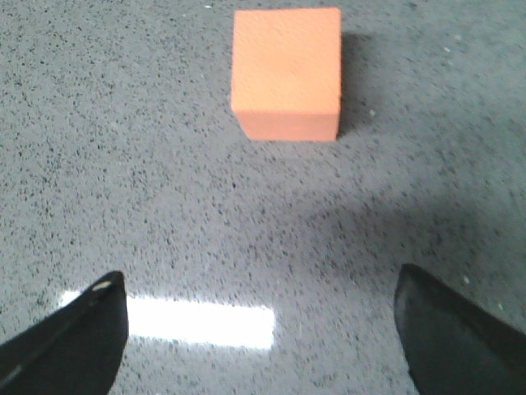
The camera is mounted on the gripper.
- Starting from the current fingertip position, how should the arm move in the gripper frame to reach the orange cube?
- 1.1 centimetres right, then 6.3 centimetres up, then 14.2 centimetres forward
